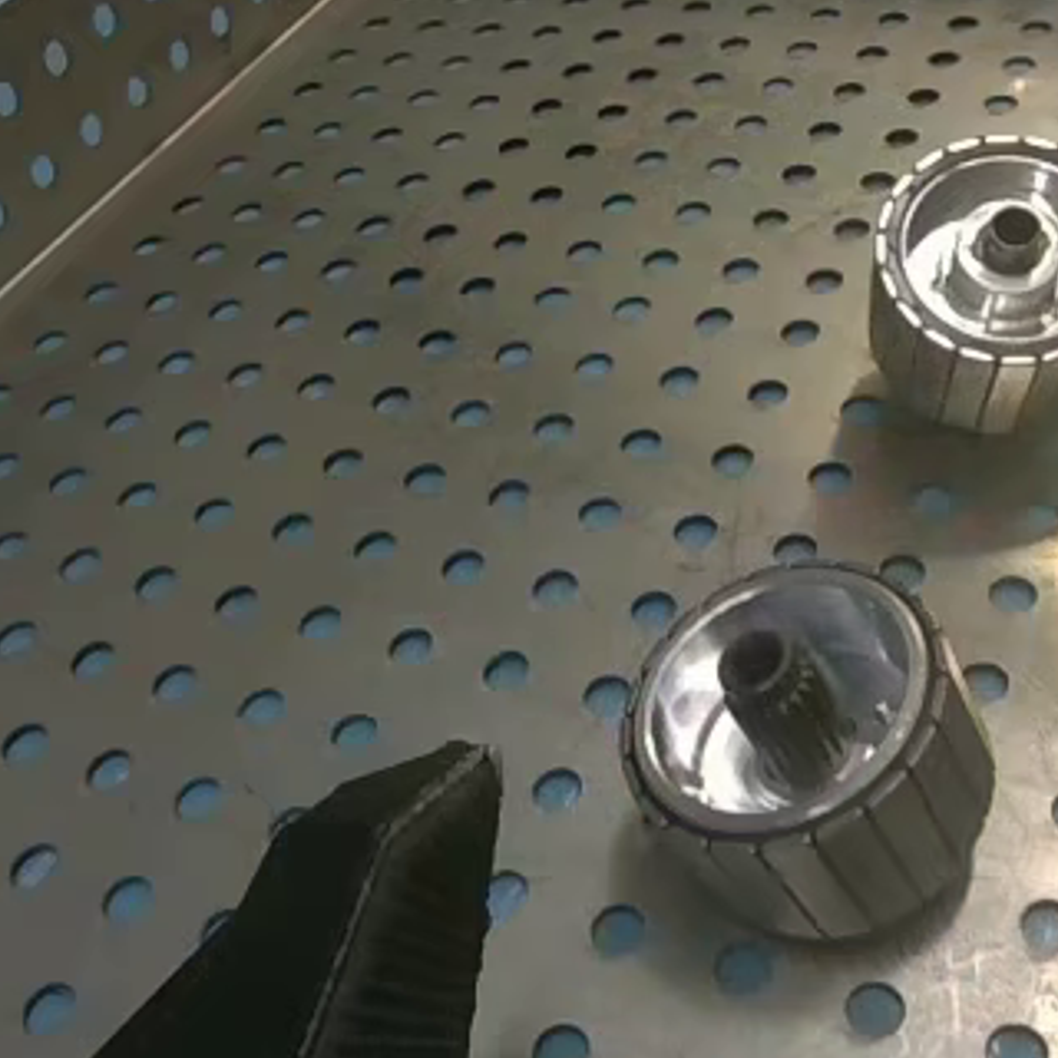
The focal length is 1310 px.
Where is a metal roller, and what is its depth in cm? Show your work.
Location: (1010, 259)
Edges: (1005, 137), (1005, 431)
Span in the image = 431 − 137 = 294 px
Physical span ≈ 4.4 cm
Depth = focal length × physical span ÷ span in the image = 1310 × 4.4 ÷ 294 = 19.6 cm
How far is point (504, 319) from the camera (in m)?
0.23
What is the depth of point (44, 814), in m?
0.17
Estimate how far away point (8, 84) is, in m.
0.25
